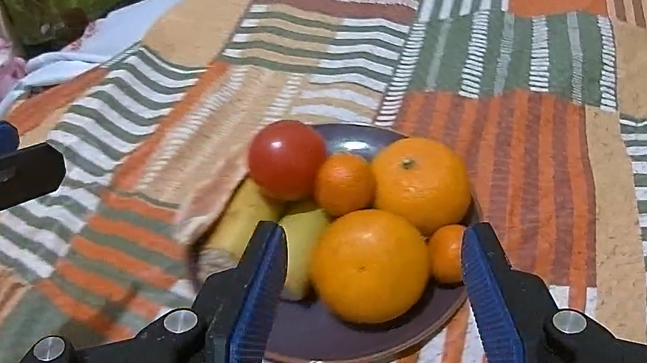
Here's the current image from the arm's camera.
Range to the big orange located at (369, 263)?
Answer:
22.5 cm
Give me the width of the red tomato, please.
Answer:
4.3 cm
width of the big orange located at (369, 263)?
Answer:
6.3 cm
How far is the red tomato from me, looking through this camera?
Answer:
25.6 cm
